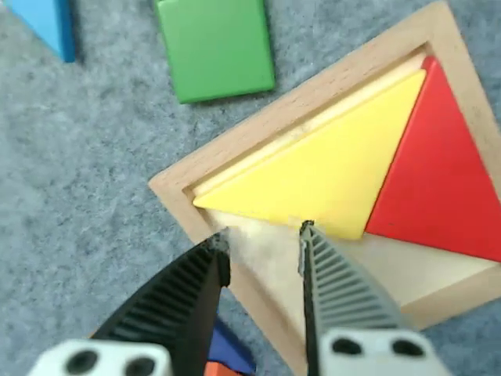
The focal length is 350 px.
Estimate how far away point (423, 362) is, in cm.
6.8
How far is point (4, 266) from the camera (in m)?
0.164
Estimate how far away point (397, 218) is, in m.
0.135
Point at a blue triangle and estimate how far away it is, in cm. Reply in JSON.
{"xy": [48, 20], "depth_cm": 11.8}
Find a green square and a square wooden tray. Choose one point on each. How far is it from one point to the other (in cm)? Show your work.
Green square: at (216, 46), depth ≈ 11.8 cm
Square wooden tray: at (236, 153), depth ≈ 13.0 cm
Difference across the image ≈ 3.5 cm
Depth difference = 13.0 - 11.8 = 1.2 cm
Distance = √(difference across the image² + depth difference²) = √(3.5² + 1.2²) = 3.7 cm
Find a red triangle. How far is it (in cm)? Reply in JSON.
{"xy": [434, 172], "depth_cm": 12.9}
